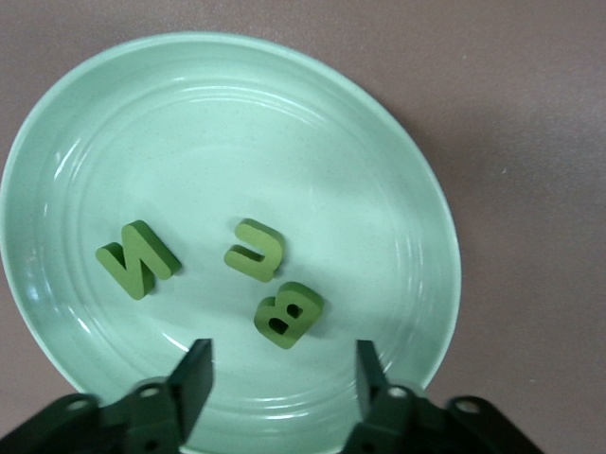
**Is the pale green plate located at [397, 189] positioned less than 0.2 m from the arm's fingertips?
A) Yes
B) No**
A

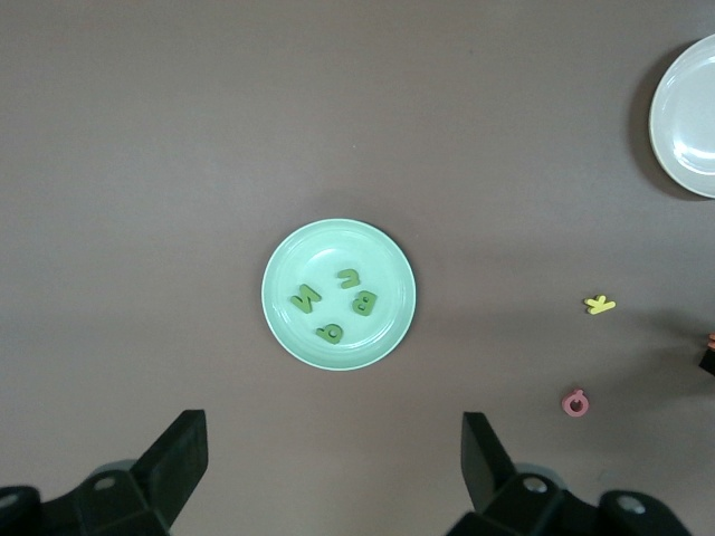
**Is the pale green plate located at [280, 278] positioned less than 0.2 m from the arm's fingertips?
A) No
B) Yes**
A

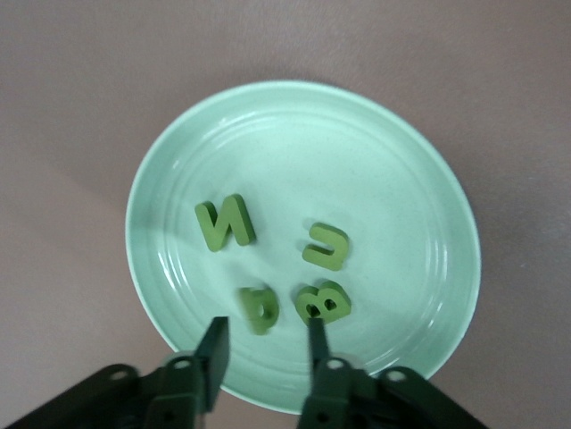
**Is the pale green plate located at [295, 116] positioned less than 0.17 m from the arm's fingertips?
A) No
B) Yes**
B

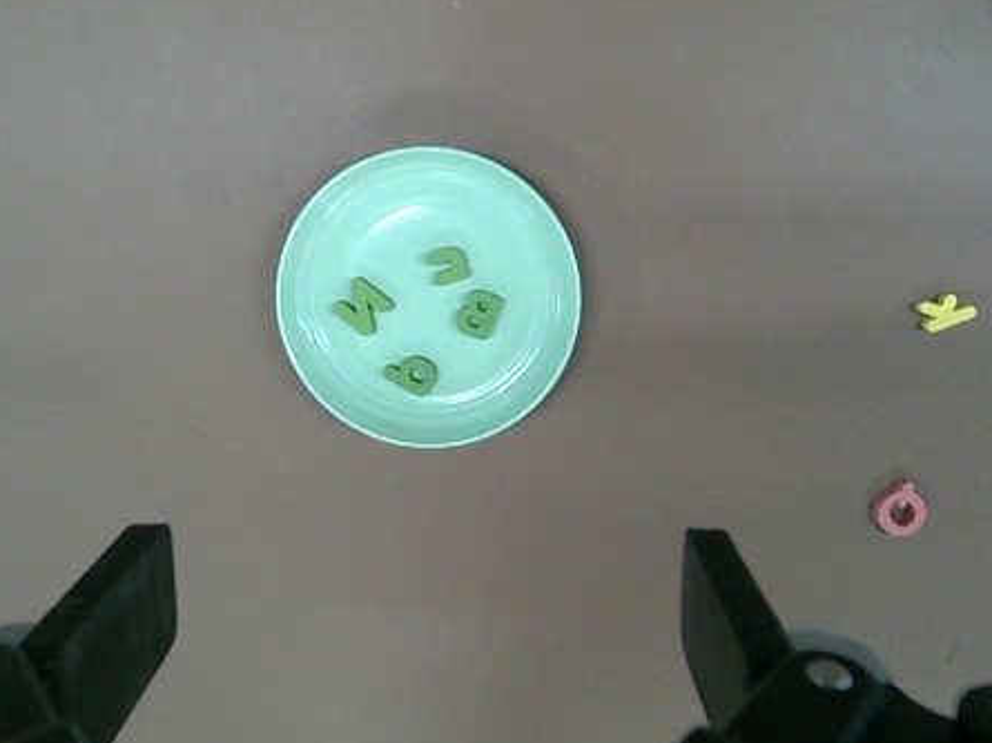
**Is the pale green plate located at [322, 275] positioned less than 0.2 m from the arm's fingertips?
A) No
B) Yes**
A

